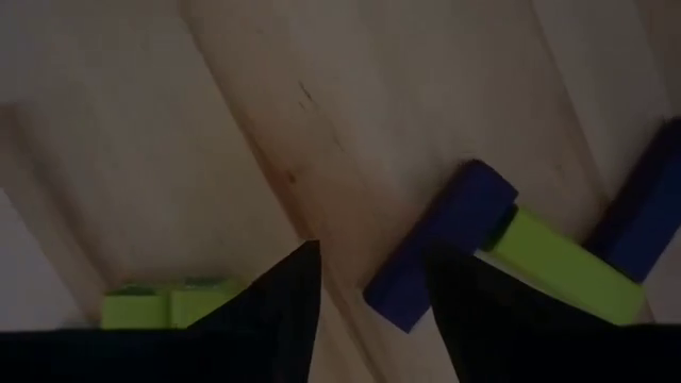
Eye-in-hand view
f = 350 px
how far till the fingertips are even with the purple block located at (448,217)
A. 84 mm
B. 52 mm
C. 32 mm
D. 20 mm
C. 32 mm
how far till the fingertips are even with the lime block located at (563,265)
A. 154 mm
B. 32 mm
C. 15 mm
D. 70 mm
B. 32 mm
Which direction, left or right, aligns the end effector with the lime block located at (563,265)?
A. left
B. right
B. right
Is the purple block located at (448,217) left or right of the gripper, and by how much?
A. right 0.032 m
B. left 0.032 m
A. right 0.032 m
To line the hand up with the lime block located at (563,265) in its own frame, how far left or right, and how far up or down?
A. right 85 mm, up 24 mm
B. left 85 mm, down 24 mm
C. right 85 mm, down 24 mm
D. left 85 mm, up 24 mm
C. right 85 mm, down 24 mm
